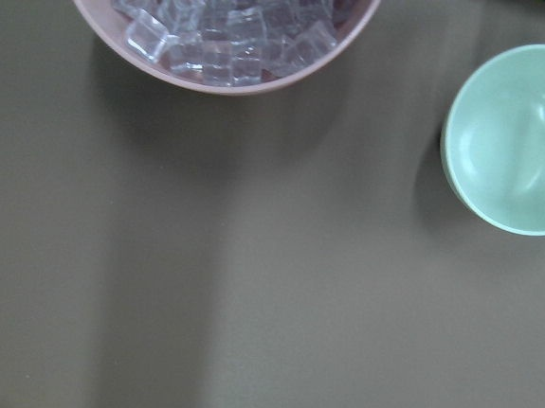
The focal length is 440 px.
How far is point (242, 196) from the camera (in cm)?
35.7
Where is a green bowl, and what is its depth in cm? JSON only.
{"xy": [523, 147], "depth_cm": 36.1}
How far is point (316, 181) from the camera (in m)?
0.361
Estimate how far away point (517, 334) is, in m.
0.379
